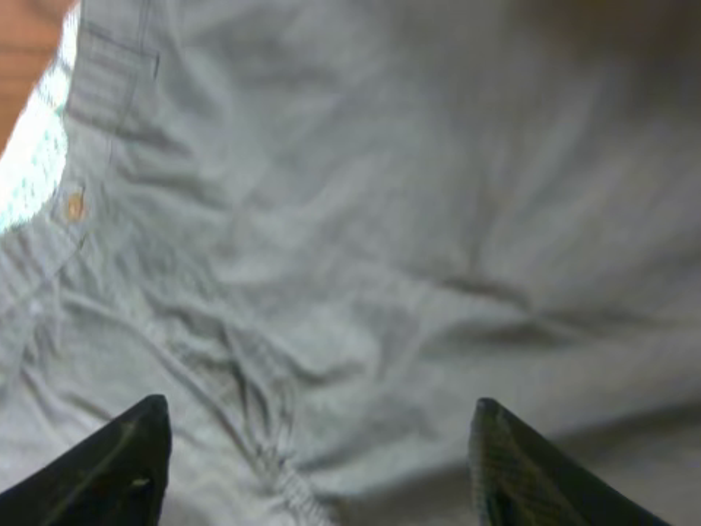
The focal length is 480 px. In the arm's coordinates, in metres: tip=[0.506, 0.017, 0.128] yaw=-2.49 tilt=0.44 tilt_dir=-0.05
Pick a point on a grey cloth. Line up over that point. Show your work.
Grey cloth: pixel (415, 206)
Spot straight below the gripper: (419, 296)
Error right in the picture ≈ -0.003 m
Error up in the picture ≈ 0.040 m
Picture right, in the arm's axes = (cos(yaw), sin(yaw)) = (cos(-2.49), sin(-2.49)) = (-0.795, -0.606)
Picture up, in the arm's axes = (-sin(yaw), cos(yaw)) = (0.606, -0.795)
Move = error right · picture right + error up · picture up = -0.003 · (-0.795, -0.606) + 0.040 · (0.606, -0.795) = (0.027, -0.030) m
Goal = tip + move = (0.506, 0.017) + (0.027, -0.030) = (0.533, -0.013) m
Length of the move = √(0.027² + (-0.030)²) = 0.040 m
Already lined up (within 0.02 m)? 0.040 ≥ 0.02, so no
